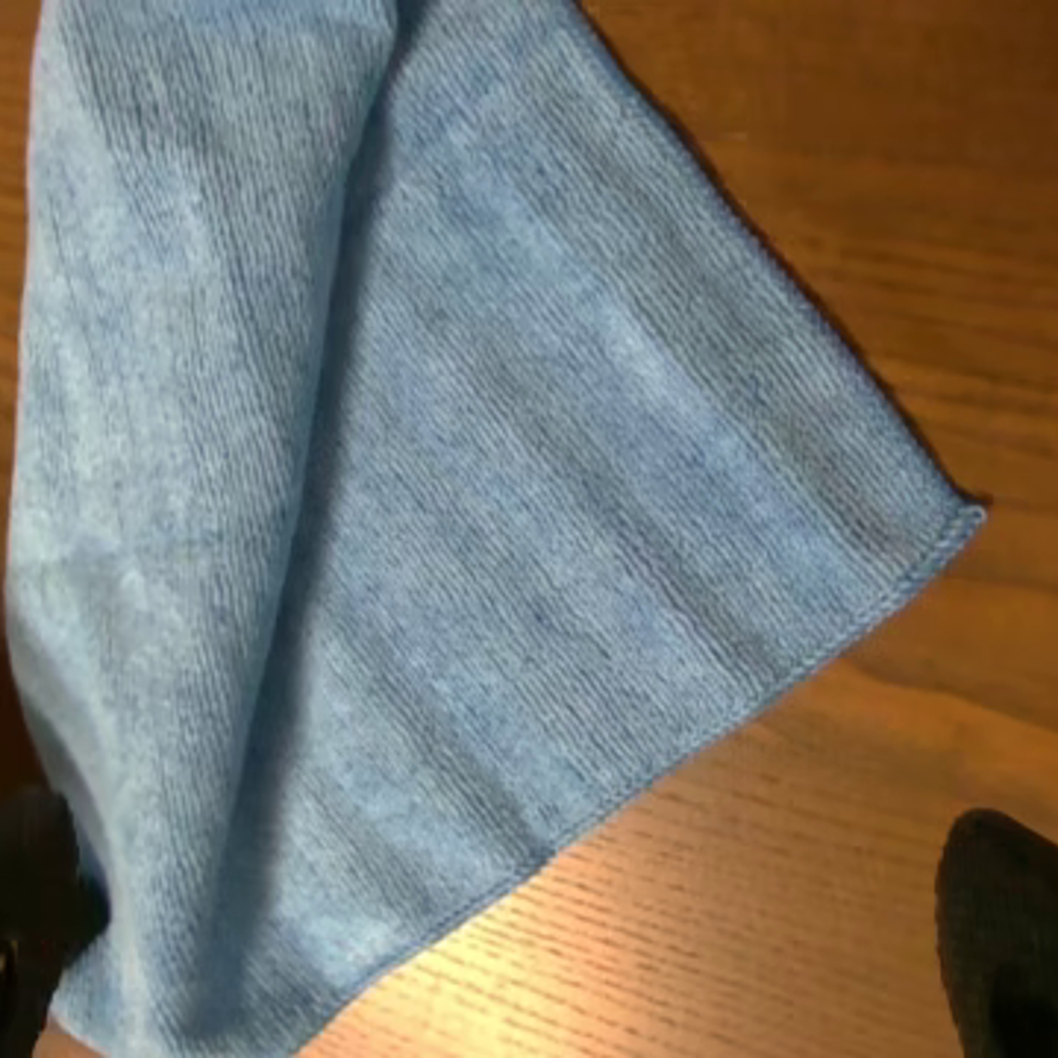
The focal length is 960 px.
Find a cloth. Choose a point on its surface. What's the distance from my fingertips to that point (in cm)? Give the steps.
Where the fingertips would meet: at (500, 875), depth: about 9.5 cm
Cloth: at (483, 489), depth: about 22.9 cm
Forward = object depth - fingertip depth = 22.9 - 9.5 = 13.4 cm
Right of the fingertips: about -0.4 cm
Down from the fingertips: about -4.3 cm
Total distance = sqrt(forward^2 + right^2 + down^2) = sqrt(13.4^2 + (-0.4)^2 + (-4.3)^2) = 14.1 cm
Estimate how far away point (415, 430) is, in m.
0.232
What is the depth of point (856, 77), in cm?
19.7
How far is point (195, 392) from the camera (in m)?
0.233
